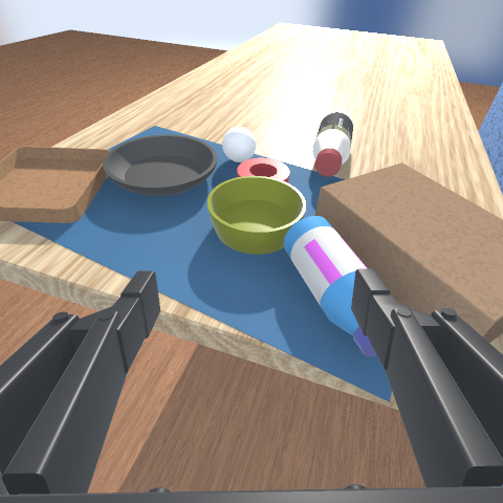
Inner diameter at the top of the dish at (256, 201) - 0.086 m
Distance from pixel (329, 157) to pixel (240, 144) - 0.107 m
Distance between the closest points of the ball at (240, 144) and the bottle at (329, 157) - 0.071 m
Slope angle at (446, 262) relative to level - 0°
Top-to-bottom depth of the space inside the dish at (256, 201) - 0.024 m
